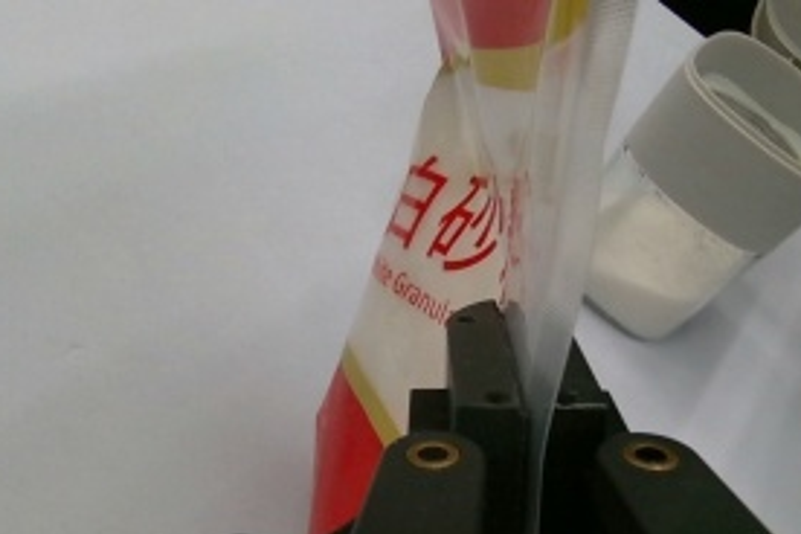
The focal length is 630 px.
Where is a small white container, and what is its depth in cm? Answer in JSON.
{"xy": [744, 152], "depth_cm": 21.0}
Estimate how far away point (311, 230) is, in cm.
25.3
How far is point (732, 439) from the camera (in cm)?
27.8
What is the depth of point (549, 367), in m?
0.080
